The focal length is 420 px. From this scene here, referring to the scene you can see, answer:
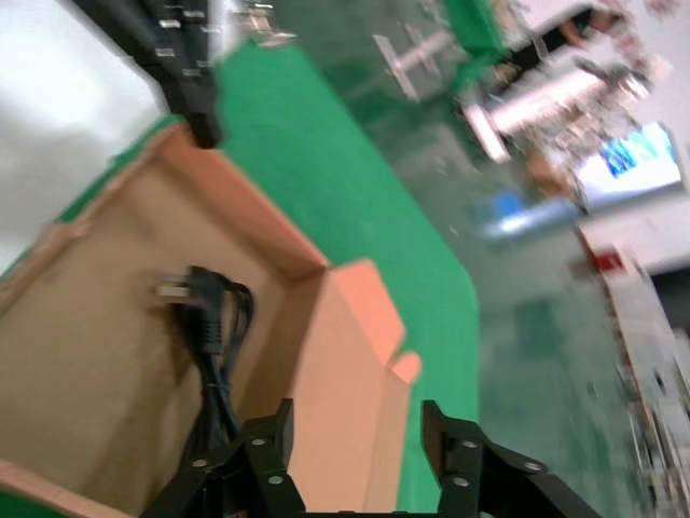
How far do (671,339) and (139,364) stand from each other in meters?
6.587

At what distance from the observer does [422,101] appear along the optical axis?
3701 millimetres

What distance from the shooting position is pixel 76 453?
24.7 cm

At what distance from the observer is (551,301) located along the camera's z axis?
4390mm

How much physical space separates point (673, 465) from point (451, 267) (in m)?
5.314

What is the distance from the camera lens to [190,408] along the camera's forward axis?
309 mm

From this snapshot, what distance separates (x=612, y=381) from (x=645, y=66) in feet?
11.541

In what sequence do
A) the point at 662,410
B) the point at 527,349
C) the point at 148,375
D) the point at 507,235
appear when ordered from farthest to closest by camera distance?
1. the point at 662,410
2. the point at 507,235
3. the point at 527,349
4. the point at 148,375

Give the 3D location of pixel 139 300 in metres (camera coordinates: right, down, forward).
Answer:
(-0.151, 0.028, 0.305)

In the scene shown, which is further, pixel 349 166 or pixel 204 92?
pixel 349 166

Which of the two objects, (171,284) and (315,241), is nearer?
(171,284)

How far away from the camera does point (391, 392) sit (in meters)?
0.497

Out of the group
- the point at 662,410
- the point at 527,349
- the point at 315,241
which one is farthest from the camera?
the point at 662,410

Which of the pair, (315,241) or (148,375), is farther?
(315,241)

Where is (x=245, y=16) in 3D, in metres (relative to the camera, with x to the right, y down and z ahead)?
(-0.132, -0.317, 0.542)

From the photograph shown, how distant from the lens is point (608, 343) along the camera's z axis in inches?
216.49

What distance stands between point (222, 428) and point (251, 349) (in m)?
0.099

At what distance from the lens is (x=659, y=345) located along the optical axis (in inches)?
207.16

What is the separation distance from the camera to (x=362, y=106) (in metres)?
2.786

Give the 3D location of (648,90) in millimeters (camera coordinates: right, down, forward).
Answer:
(3119, -1773, 4322)

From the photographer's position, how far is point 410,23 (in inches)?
161.32

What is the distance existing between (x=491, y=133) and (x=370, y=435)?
4.377m

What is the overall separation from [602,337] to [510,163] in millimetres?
2575
